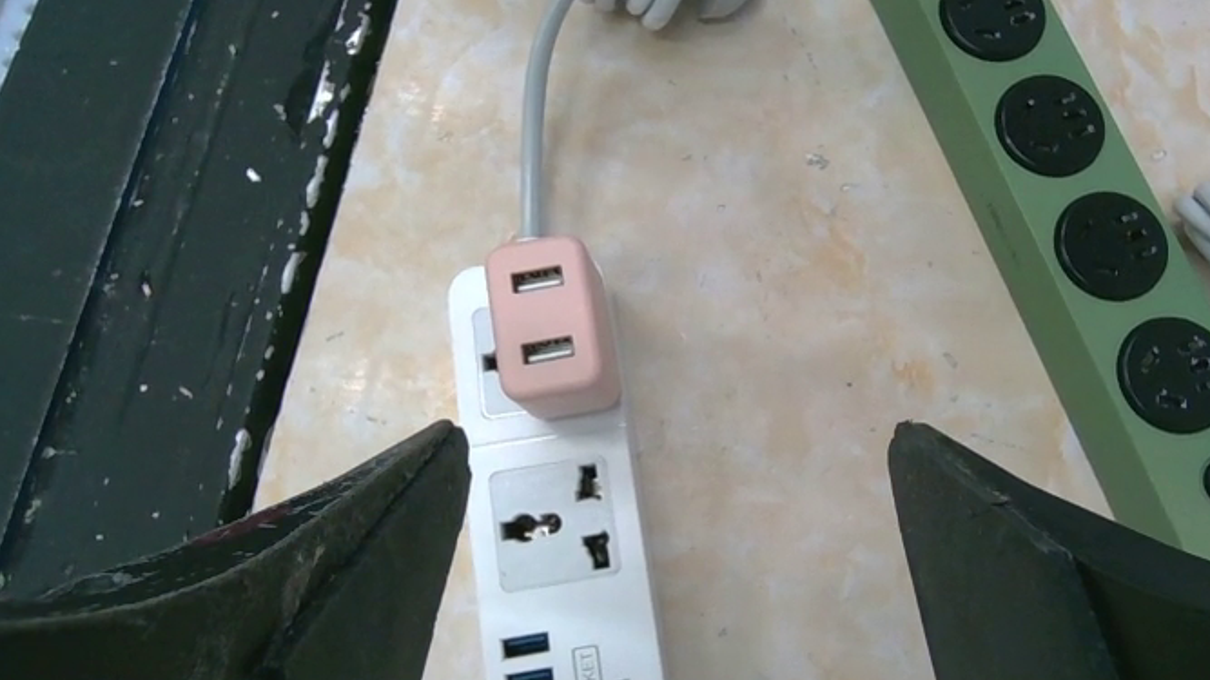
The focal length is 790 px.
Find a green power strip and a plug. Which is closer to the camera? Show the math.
Green power strip: pixel (1198, 472), depth: about 23.4 cm
Plug: pixel (552, 325), depth: about 18.9 cm
Depths: 18.9 < 23.4
Closer: plug
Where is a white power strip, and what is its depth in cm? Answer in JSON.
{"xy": [561, 575], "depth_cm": 22.0}
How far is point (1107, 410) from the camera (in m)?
0.244
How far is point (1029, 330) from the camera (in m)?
0.270
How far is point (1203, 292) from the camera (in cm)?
24.8
